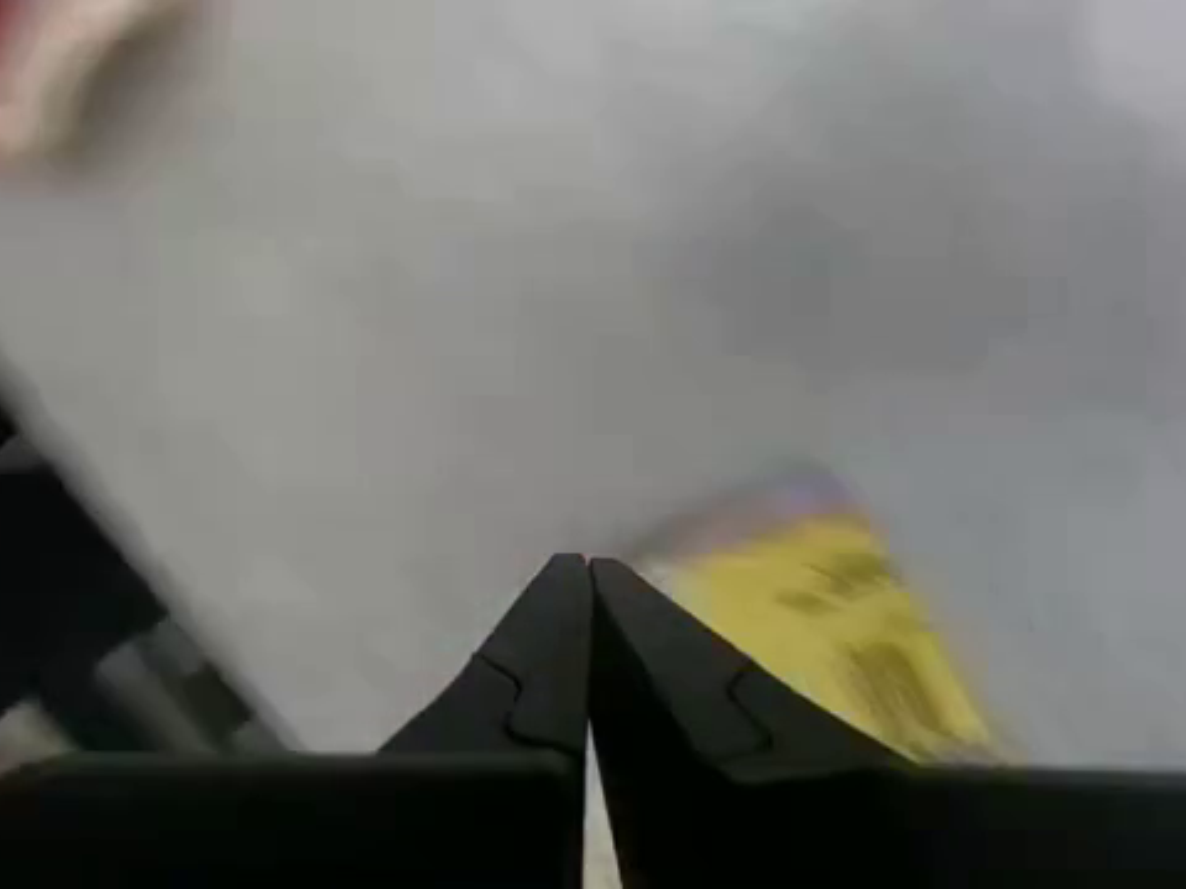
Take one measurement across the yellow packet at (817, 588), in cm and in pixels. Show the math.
Actual span ≈ 6.4 cm
Opposite edges: (720, 512), (982, 718)
Span in pixels = √((982 − 720)² + (718 − 512)²) = 333 px
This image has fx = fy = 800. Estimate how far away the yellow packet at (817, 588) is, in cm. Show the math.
Distance from the camera = focal length × actual span ÷ span in pixels = 800 × 6.4 ÷ 333 = 15.4 cm
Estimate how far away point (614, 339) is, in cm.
15.8
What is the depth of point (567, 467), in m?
0.175
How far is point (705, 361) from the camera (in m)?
0.152
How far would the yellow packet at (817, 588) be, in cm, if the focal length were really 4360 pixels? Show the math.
Distance from the camera = focal length × actual span ÷ span in pixels = 4360 × 6.4 ÷ 333 = 83.8 cm
